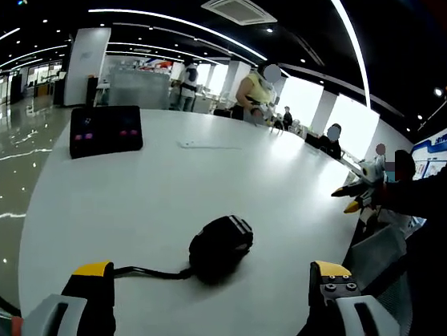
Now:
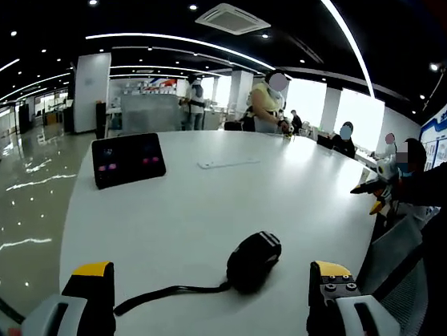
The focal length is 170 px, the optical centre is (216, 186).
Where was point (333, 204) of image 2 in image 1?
[313, 201]
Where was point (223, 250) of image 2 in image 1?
[189, 233]
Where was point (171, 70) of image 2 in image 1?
[168, 52]
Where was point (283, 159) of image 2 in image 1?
[268, 150]
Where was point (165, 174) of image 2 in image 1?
[141, 148]
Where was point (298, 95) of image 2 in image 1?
[293, 93]
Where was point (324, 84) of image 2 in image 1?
[321, 87]
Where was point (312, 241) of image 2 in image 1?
[288, 235]
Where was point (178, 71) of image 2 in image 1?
[175, 54]
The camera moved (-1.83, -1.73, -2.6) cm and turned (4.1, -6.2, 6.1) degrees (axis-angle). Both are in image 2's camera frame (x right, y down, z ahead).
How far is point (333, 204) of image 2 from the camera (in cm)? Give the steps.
Same point in image 1: (313, 201)
Lens distortion: too large to triangulate
Depth ≈ 50.6 cm
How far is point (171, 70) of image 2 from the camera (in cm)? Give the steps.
Same point in image 1: (168, 52)
Lens distortion: too large to triangulate
Depth ≈ 516.9 cm
